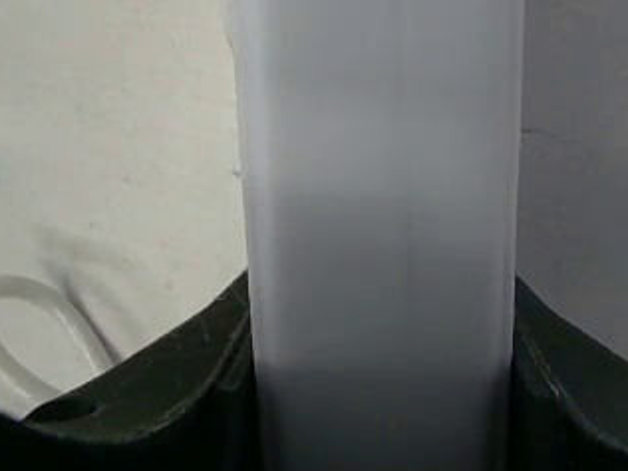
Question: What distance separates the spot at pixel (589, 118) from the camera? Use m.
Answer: 0.141 meters

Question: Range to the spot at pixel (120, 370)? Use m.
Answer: 0.093 meters

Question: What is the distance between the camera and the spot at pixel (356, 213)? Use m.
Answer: 0.083 meters

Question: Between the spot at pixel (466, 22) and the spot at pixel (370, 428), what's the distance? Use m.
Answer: 0.046 meters

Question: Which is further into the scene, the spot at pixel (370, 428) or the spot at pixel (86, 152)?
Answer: the spot at pixel (86, 152)

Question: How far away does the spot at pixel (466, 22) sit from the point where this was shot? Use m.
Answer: 0.076 meters

